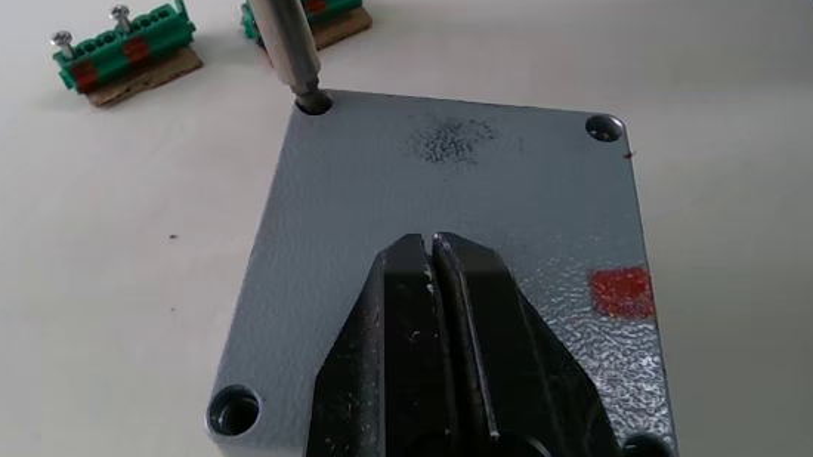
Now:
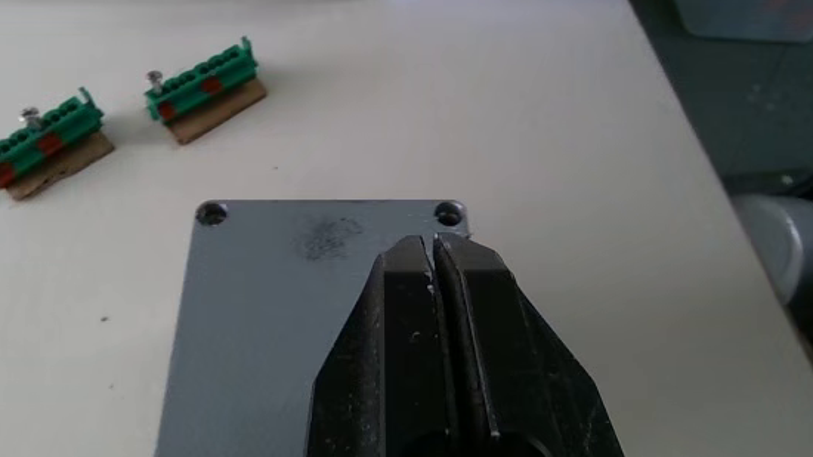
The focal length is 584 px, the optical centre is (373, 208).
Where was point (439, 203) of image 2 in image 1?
[591, 116]
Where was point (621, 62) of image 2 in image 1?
[780, 26]
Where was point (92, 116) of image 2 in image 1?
[183, 26]
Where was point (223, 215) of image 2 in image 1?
[329, 106]
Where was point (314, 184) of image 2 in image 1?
hidden
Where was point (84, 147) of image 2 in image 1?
[172, 60]
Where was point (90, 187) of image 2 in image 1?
[173, 101]
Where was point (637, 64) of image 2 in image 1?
[801, 29]
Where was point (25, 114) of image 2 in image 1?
[115, 12]
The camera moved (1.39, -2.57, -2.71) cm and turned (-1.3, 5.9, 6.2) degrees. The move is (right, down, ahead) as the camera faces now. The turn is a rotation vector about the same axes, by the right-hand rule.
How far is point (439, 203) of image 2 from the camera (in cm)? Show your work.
Match in image 1: (591, 116)
Lens distortion: small
Without the rotation = (591, 116) rotated by (1.3, -5.9, -6.2) degrees = (514, 86)
Parallax in y = 86 - 203 = -117 px
Pixels from centre = 86 - 208 = -122 px
Depth = (focal length · move down - pixels from centre · move ahead) / parallax = (584 · (-2.57) - (-122) · (-2.71)) / (-117) = (-1500.88 - 330.62) / (-117) = -1831.5 / (-117) = 15.7 cm
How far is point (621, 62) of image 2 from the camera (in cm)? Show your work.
Match in image 1: (780, 26)
Lens distortion: small
Without the rotation = (780, 26) rotated by (1.3, -5.9, -6.2) degrees = (678, -15)
Parallax in y = -15 - 62 = -77 px
Pixels from centre = -15 - 208 = -223 px
Depth = (focal length · move down - pixels from centre · move ahead) / parallax = (584 · (-2.57) - (-223) · (-2.71)) / (-77) = (-1500.88 - 604.33) / (-77) = -2105.21 / (-77) = 27.3 cm
